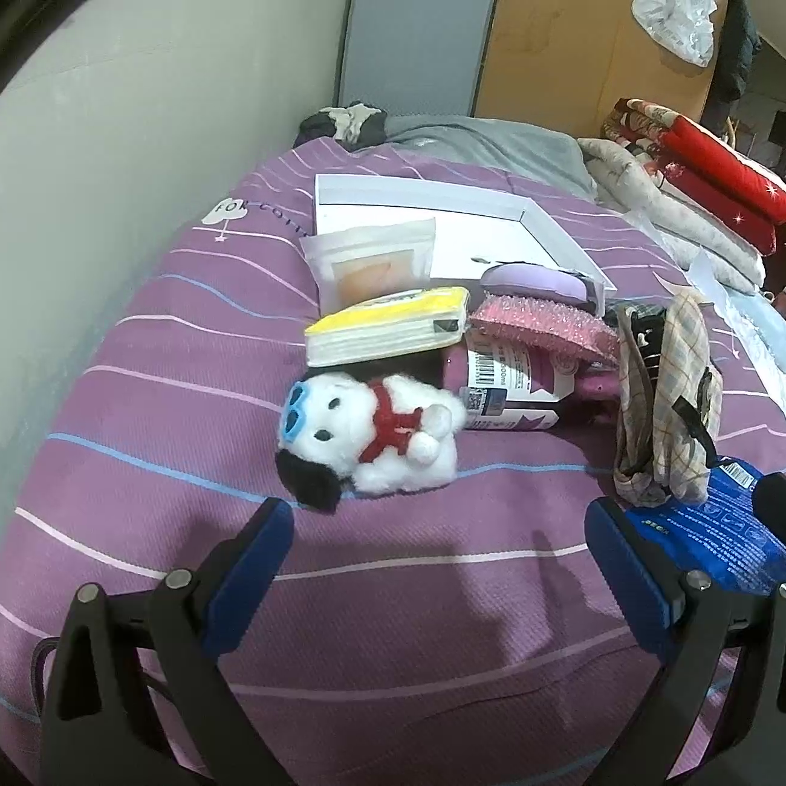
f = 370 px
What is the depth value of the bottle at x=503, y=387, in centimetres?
17.8 cm
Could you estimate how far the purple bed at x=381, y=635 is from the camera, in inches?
3.9 in
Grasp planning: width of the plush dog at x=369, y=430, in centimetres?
4.5 cm
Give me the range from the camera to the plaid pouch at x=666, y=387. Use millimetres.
124 mm
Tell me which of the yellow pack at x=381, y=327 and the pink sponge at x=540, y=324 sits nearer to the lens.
the yellow pack
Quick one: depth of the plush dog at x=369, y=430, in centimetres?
13.5 cm
